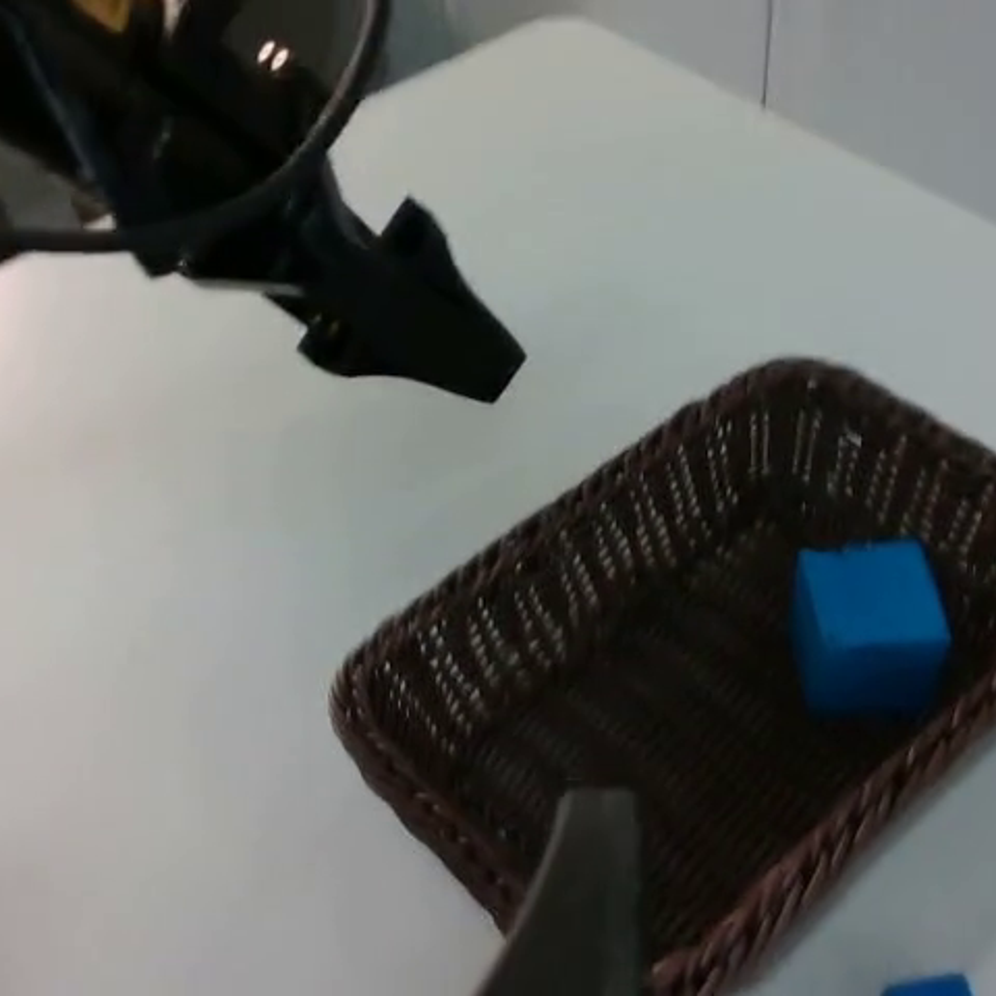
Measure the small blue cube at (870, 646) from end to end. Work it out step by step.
True size ≈ 6.7 cm
Opposite edges: (870, 546), (870, 712)
Size in the image = 712 − 546 = 166 px
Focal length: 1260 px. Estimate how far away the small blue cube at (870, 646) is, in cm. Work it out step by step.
Depth = focal length × true size ÷ size in the image = 1260 × 6.7 ÷ 166 = 50.9 cm
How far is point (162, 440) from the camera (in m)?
0.69
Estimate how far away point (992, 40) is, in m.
0.69
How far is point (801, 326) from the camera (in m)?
0.71
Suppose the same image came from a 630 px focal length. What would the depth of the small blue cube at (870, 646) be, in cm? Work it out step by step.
Depth = focal length × true size ÷ size in the image = 630 × 6.7 ÷ 166 = 25.4 cm
